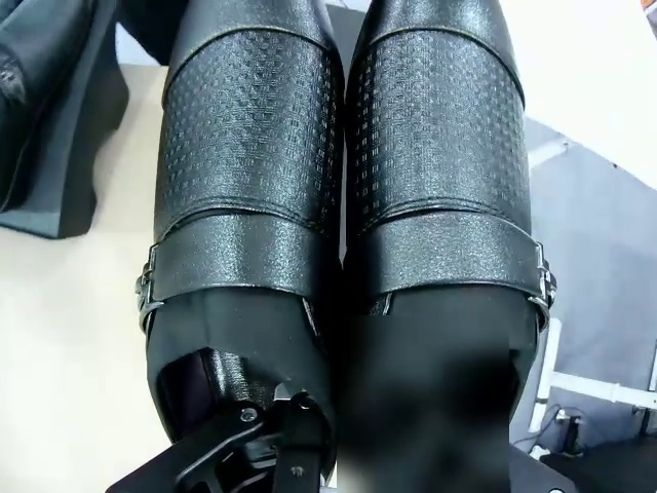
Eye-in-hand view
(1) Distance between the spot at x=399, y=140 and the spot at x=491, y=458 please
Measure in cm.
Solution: 10.1 cm.
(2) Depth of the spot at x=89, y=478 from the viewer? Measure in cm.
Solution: 29.3 cm.
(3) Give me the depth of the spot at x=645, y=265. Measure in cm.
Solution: 138.8 cm.
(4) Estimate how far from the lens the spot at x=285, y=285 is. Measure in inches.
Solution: 4.3 in.
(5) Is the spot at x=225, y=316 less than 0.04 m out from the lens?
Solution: No.
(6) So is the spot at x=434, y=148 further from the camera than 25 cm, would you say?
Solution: No.
